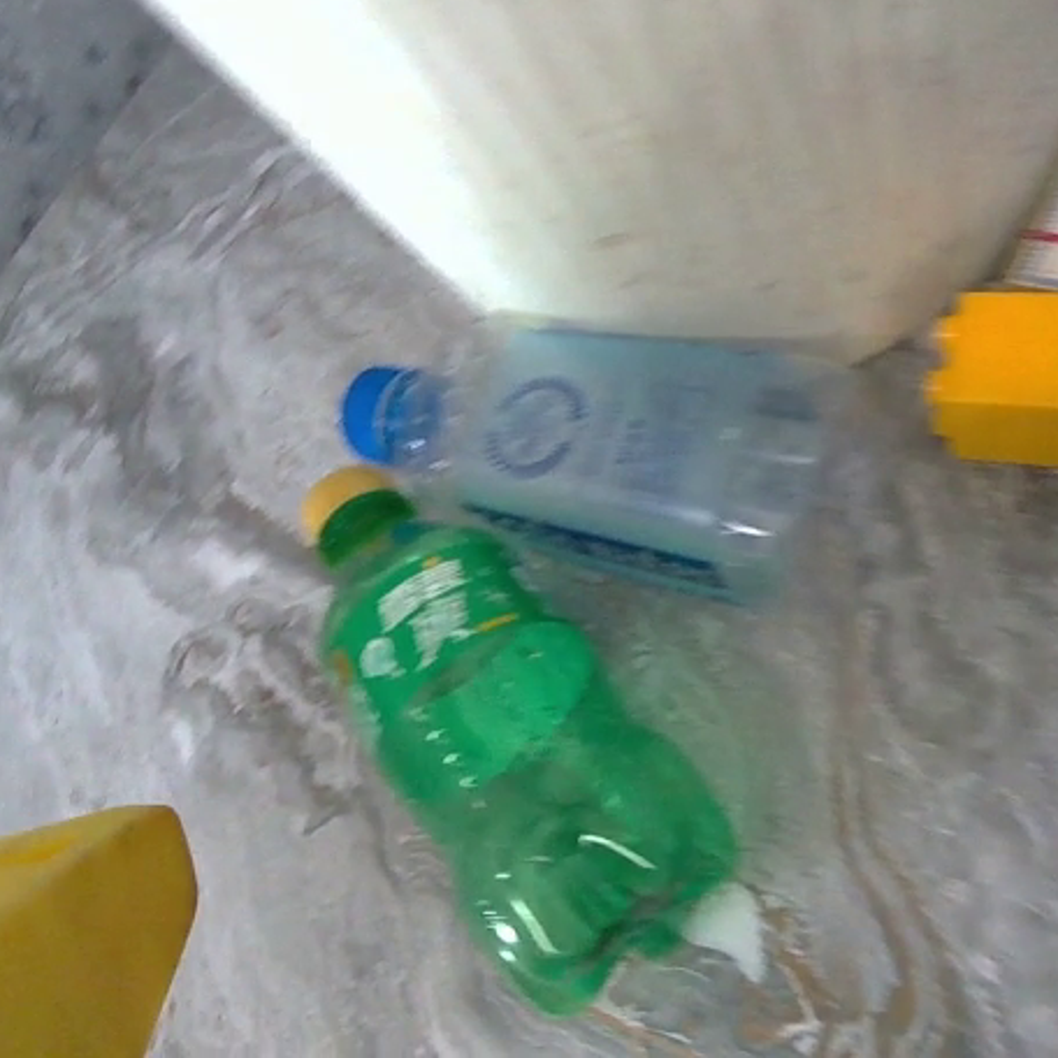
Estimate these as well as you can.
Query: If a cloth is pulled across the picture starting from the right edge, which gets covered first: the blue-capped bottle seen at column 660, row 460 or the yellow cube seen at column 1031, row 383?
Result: the yellow cube
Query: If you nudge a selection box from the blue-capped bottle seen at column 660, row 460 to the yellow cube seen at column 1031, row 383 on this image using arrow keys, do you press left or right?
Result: right
